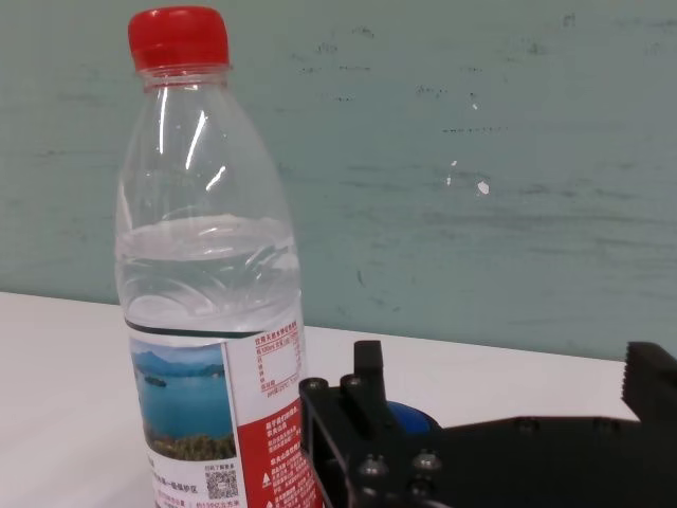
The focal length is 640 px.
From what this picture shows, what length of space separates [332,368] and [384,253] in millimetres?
106

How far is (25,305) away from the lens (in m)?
0.69

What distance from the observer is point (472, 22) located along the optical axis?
0.44 metres

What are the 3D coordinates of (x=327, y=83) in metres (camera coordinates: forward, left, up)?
(0.503, 0.016, 0.141)

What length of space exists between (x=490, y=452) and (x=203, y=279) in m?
0.12

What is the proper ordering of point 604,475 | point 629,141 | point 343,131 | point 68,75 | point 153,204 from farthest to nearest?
point 68,75 > point 343,131 > point 629,141 > point 153,204 > point 604,475

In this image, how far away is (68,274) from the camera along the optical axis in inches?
27.50

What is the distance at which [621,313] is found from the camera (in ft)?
1.48

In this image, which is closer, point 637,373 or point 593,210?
point 637,373

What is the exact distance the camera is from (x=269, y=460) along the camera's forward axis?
0.22m

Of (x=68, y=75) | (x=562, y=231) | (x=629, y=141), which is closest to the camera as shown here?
(x=629, y=141)

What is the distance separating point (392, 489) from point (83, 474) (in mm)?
320

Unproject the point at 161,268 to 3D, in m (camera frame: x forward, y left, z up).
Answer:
(0.207, 0.060, -0.002)

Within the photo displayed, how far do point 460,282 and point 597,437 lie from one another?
1.254 feet

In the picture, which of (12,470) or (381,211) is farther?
(381,211)

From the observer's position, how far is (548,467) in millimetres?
110

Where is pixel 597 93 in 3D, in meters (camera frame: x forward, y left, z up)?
(0.422, -0.163, 0.110)

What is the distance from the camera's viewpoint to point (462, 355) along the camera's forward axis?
486mm

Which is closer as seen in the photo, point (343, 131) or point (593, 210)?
point (593, 210)

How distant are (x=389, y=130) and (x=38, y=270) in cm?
45.3

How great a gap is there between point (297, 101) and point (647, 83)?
256 mm

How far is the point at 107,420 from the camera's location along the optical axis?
42.6 cm

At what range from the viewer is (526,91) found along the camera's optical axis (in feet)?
1.44
